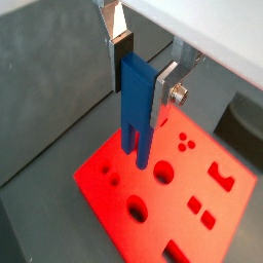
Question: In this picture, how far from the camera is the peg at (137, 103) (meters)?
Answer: 0.142

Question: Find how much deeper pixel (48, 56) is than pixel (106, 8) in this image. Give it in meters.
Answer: 0.230

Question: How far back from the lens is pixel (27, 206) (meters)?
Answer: 0.301

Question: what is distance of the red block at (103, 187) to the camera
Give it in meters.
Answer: 0.270

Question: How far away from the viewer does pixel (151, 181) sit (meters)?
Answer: 0.276

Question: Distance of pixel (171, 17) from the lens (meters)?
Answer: 0.074

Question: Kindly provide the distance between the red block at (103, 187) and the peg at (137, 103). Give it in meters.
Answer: 0.163

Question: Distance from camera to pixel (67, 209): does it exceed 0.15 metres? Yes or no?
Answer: Yes

